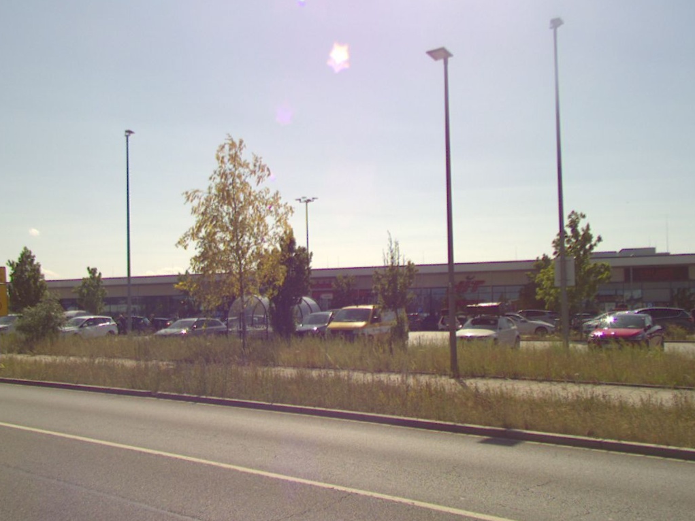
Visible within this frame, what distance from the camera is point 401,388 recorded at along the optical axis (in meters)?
12.3

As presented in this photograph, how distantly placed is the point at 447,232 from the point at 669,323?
889 inches

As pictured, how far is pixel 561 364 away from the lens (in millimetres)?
14811

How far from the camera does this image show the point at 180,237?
21177 millimetres

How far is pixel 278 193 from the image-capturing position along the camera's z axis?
22.2 meters

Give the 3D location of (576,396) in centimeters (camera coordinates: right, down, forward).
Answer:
(351, 208, 1114)

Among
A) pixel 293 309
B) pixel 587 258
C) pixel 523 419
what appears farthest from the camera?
pixel 587 258

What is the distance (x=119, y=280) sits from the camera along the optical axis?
2966 inches

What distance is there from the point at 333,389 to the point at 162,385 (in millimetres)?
3633

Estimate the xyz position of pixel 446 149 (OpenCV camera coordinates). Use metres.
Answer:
(2.18, -2.42, 16.06)

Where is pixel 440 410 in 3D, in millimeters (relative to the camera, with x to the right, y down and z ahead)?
(1390, 2247, 10650)

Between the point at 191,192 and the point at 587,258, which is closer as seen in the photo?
the point at 191,192

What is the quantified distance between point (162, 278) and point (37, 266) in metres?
39.4

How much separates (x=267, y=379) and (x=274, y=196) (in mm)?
9667

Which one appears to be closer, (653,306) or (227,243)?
(227,243)

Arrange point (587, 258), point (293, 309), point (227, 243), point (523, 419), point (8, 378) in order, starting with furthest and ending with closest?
point (587, 258)
point (293, 309)
point (227, 243)
point (8, 378)
point (523, 419)

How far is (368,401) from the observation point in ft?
36.2

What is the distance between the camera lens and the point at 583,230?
1471 inches

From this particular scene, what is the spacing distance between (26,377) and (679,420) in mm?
13254

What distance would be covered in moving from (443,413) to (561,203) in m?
14.3

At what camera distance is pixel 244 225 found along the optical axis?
843 inches

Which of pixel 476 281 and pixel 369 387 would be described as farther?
pixel 476 281

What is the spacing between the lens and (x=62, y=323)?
25.9 meters
